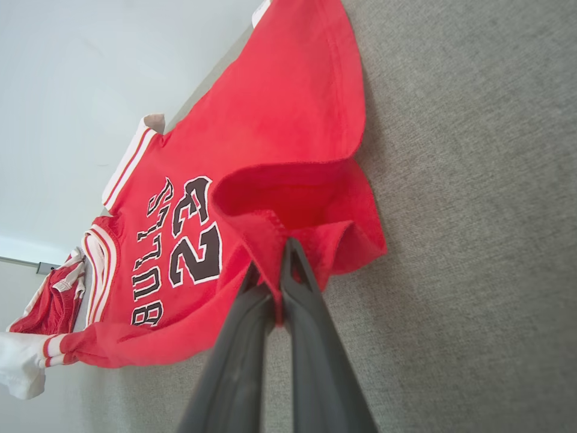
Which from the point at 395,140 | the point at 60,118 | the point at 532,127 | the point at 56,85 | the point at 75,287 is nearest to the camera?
the point at 532,127

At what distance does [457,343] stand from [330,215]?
0.072 m

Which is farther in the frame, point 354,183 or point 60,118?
point 60,118

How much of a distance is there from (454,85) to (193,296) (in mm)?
203

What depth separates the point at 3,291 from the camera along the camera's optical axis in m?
0.915

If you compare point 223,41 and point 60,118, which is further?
point 60,118

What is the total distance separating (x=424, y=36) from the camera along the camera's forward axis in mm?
143

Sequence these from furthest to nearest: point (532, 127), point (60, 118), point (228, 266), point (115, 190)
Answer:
point (60, 118), point (115, 190), point (228, 266), point (532, 127)

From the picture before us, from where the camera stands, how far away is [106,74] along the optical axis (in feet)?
1.735

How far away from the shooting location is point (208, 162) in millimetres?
245

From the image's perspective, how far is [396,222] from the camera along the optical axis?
13.1cm

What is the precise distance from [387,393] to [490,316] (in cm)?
5.1

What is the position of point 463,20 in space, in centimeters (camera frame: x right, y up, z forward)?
(8.0, 8.9, 13.1)

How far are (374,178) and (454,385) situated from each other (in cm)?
9.0

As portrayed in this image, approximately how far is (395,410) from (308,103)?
15.7 cm

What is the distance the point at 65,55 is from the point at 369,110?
1.920 feet

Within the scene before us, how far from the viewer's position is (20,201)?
2.664ft

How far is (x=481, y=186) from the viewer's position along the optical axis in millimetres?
112

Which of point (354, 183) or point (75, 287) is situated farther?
point (75, 287)

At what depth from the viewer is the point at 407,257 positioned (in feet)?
0.412

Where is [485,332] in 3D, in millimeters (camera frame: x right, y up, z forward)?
(68, -40, 101)

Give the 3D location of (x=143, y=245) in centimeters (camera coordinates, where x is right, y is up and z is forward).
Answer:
(-15.1, -3.0, 31.0)

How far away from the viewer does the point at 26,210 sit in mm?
847
